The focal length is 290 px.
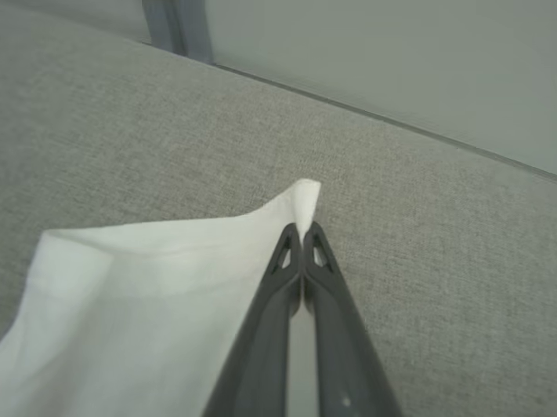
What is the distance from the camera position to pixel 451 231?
0.525 ft

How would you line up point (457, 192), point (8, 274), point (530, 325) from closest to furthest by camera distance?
point (8, 274), point (530, 325), point (457, 192)

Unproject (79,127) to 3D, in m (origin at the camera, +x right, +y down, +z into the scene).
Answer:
(-0.103, -0.042, 0.150)

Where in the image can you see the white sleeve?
(163, 283)

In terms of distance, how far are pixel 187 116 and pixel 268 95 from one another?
0.176ft

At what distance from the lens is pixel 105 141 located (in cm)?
14.9

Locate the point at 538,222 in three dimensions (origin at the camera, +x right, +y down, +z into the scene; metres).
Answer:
(0.170, 0.009, 0.176)

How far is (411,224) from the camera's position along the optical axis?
0.514 ft

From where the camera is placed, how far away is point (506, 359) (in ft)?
0.436

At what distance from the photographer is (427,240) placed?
0.506 feet

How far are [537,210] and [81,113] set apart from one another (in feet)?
0.930

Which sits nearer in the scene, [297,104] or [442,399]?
[442,399]

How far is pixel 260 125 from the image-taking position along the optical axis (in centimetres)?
17.2

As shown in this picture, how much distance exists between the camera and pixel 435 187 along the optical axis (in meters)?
0.172

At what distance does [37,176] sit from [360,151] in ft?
0.556

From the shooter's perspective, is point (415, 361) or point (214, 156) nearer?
point (415, 361)

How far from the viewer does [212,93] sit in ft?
0.586

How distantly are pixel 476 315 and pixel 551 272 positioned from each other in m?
0.068
